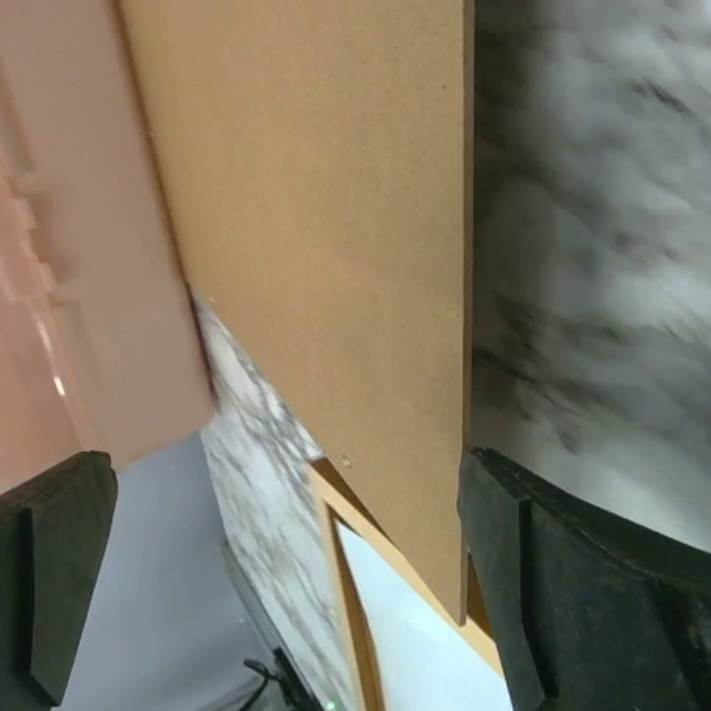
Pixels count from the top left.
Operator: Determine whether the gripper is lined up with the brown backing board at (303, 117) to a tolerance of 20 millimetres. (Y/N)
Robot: N
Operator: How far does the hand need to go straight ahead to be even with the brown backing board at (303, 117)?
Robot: approx. 0.096 metres
